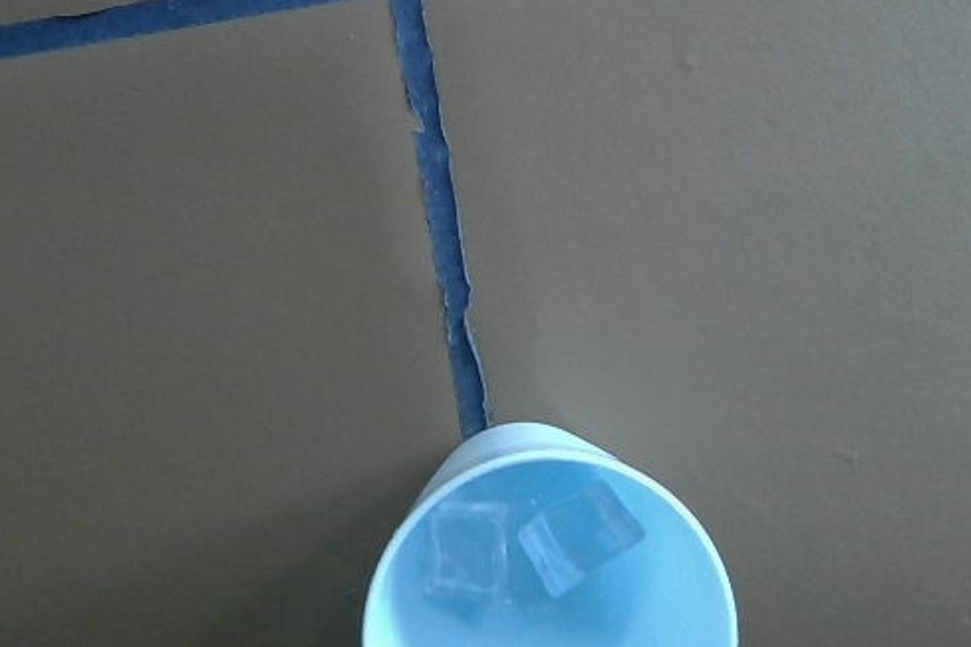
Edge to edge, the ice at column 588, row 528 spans 0.021 m.
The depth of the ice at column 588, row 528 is 0.261 m.
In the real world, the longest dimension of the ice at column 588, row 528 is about 0.031 m.
